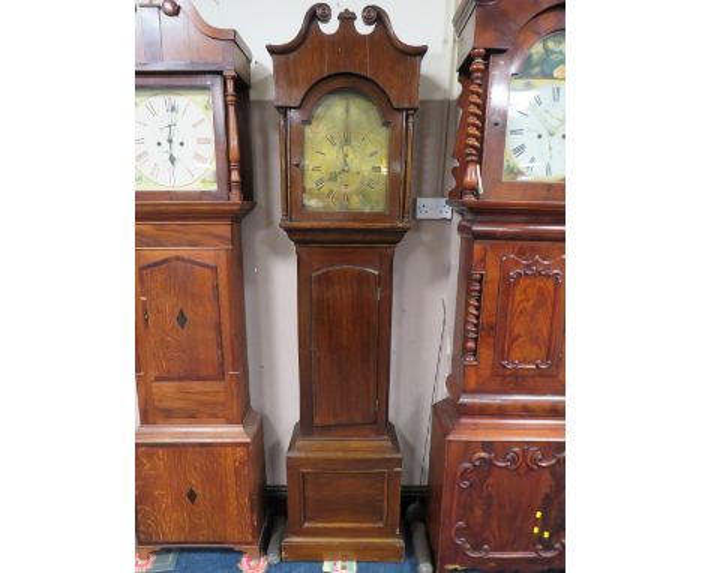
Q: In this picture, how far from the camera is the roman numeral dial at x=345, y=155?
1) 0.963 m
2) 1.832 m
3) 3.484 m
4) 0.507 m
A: 2
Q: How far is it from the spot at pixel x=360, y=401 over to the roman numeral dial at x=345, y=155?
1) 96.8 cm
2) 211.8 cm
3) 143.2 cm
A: 1
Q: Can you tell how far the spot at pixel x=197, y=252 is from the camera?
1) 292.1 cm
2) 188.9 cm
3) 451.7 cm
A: 2
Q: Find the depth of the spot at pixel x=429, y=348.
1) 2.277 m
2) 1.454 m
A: 1
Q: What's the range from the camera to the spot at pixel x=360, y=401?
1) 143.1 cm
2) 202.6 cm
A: 2
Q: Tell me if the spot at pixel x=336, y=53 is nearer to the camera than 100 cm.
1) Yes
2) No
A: 2
